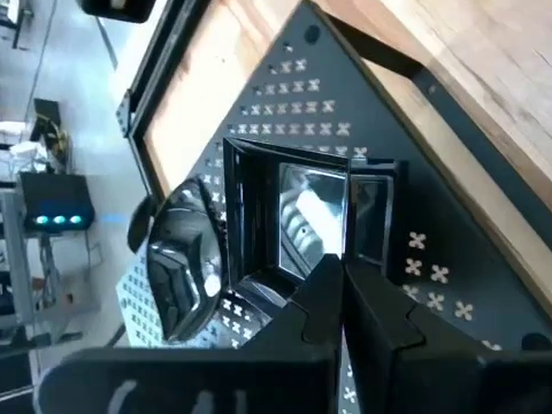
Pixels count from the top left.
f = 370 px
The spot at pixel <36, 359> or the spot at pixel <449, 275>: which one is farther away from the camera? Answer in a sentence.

I'd go with the spot at pixel <36, 359>.

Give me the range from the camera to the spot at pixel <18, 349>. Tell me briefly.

About 3.56 m from the camera.

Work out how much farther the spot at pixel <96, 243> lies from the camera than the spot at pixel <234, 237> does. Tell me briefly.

3.48 m, approximately.

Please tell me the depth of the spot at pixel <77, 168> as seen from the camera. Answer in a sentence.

I'd say 4.00 m.

